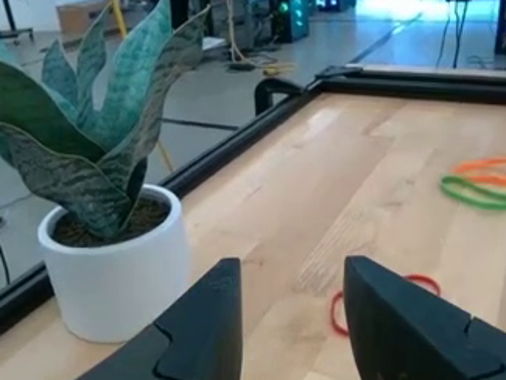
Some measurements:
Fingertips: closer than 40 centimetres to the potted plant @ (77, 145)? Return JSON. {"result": true}
